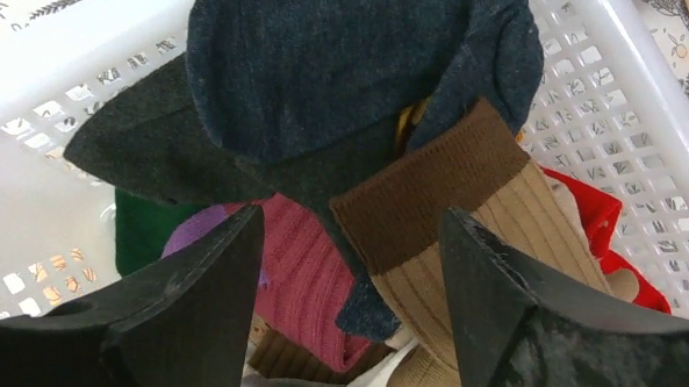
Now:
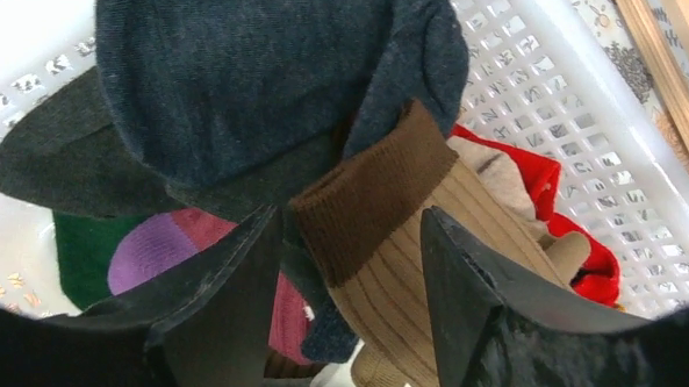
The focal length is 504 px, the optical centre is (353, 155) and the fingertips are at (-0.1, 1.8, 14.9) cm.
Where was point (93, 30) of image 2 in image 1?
[180, 30]
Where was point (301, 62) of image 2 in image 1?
[369, 57]
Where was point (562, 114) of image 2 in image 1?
[629, 151]
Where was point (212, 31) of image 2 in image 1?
[289, 30]
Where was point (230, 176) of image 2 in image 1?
[292, 158]
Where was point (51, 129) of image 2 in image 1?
[137, 109]
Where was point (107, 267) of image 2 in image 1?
[161, 251]
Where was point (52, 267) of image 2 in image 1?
[110, 246]
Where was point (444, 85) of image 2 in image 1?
[514, 90]
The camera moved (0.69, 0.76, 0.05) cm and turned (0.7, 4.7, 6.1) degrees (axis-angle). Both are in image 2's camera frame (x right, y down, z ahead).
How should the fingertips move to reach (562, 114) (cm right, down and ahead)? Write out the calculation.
Match in image 1: (629, 151)
Lens distortion: small
With the camera's turn undone = (629, 151) rotated by (-0.7, -4.7, -6.1) degrees = (576, 131)
Parallax in y = 131 - 114 = 17 px
Pixels from centre = 131 - 155 = -24 px
Depth = (focal length * move down - pixels from centre * move ahead) / parallax = (504 * 0.76 - (-24) * 0.05) / 17 = (383.04 - (-1.2)) / 17 = 384.24 / 17 = 22.6 cm
Right of the camera = (x - centre x) * depth / focal length = (562 - 353) * 22.6 / 504 = 9.4 cm
Down from the camera = (y - centre y) * depth / focal length = (114 - 155) * 22.6 / 504 = -1.8 cm
Offset = (right, down, depth) - fingertips = (9.4, -1.8, 22.6) - (-0.1, 1.8, 14.9) = (9.5, -3.6, 7.7) cm
Between the fingers? no
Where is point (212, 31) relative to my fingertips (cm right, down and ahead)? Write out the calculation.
Match in image 1: (289, 30)
Lens distortion: small
With the camera's turn undone = (289, 30) rotated by (-0.7, -4.7, -6.1) degrees = (234, 44)
Parallax in x = 234 - 212 = 22 px
Pixels from centre = 234 - 353 = -119 px
Depth = (focal length * move right - pixels from centre * move ahead) / parallax = (504 * 0.69 - (-119) * 0.05) / 22 = (347.76 - (-5.95)) / 22 = 353.71 / 22 = 16.1 cm
Right of the camera = (x - centre x) * depth / focal length = (212 - 353) * 16.1 / 504 = -4.5 cm
Down from the camera = (y - centre y) * depth / focal length = (31 - 155) * 16.1 / 504 = -4.0 cm
Offset = (right, down, depth) - fingertips = (-4.5, -4.0, 16.1) - (-0.1, 1.8, 14.9) = (-4.4, -5.8, 1.2) cm
Between the fingers? no
